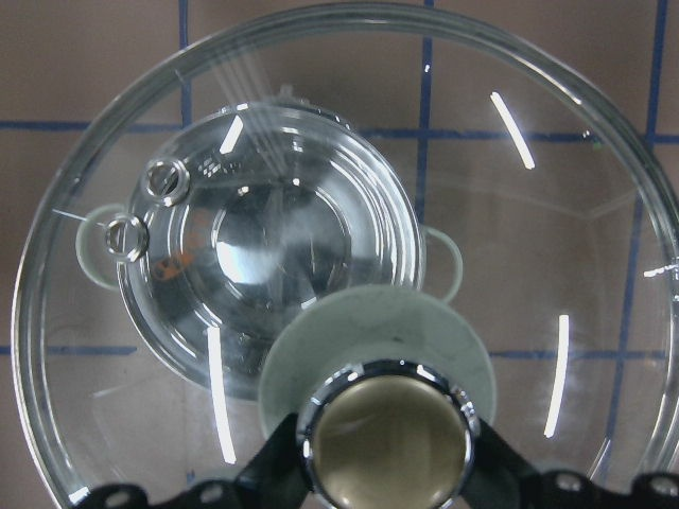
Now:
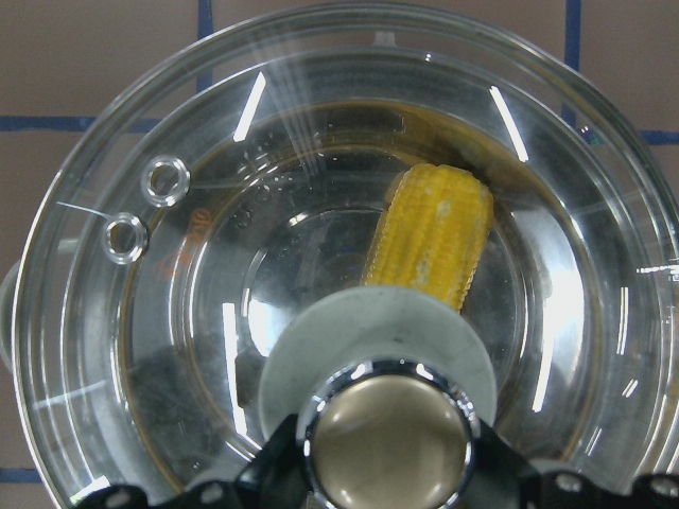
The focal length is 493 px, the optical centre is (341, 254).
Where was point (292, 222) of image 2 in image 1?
[241, 191]
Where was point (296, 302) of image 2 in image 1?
[245, 240]
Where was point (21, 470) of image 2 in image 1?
[76, 349]
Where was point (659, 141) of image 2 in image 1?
[482, 136]
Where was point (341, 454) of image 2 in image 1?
moved
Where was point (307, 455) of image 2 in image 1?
moved
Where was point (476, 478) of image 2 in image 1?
on the gripper
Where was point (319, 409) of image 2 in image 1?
moved
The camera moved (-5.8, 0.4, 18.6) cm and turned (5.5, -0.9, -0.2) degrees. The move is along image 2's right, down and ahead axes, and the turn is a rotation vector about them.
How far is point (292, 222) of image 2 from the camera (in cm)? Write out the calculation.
Match in image 1: (241, 191)
Lens distortion: small
Corrected for the turn = (241, 191) rotated by (-5.5, 0.9, 0.2) degrees = (250, 238)
Parallax in x = 250 − 292 = -42 px
Pixels from centre = 250 − 341 = -91 px
Depth = (focal length × move right − pixels from centre × move ahead) ÷ parallax = (493 × (-5.8) − (-91) × 18.6) ÷ (-42) = (-2859.4 − (-1692.6)) ÷ (-42) = -1166.8 ÷ (-42) = 27.8 cm
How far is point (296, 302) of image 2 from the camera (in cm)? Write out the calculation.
Match in image 1: (245, 240)
Lens distortion: small
Corrected for the turn = (245, 240) rotated by (-5.5, 0.9, 0.2) degrees = (253, 287)
Parallax in x = 253 − 296 = -43 px
Pixels from centre = 253 − 341 = -88 px
Depth = (focal length × move right − pixels from centre × move ahead) ÷ parallax = (493 × (-5.8) − (-88) × 18.6) ÷ (-43) = (-2859.4 − (-1636.8)) ÷ (-43) = -1222.6 ÷ (-43) = 28.4 cm
